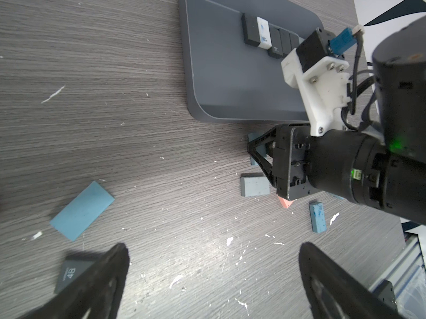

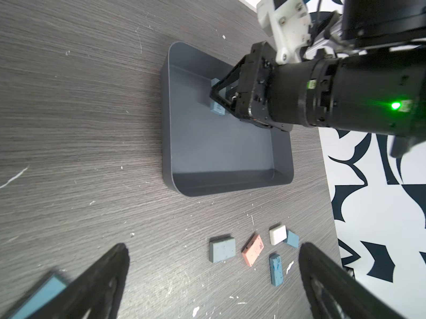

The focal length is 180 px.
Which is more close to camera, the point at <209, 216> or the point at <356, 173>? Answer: The point at <209, 216>
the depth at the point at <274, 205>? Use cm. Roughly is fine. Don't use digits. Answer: Thirty-nine centimetres
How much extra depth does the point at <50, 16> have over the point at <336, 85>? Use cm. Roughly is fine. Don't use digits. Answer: Five centimetres
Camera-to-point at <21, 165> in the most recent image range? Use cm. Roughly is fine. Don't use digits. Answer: Fifteen centimetres
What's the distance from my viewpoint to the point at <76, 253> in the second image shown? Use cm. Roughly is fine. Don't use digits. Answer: Seventeen centimetres
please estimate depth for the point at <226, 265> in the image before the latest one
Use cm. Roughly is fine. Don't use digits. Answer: Twenty-three centimetres
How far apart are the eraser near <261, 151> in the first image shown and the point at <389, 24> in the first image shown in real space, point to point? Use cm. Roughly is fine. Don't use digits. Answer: Fifty-nine centimetres
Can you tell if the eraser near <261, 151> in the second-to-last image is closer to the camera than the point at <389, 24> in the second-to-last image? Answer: Yes
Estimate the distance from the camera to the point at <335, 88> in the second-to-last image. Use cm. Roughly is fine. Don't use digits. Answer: Sixteen centimetres
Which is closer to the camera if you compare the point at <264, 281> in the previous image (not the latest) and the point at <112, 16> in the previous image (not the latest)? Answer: The point at <112, 16> in the previous image (not the latest)
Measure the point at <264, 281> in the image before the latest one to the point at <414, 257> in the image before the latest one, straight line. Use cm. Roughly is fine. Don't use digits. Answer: Fifty-three centimetres
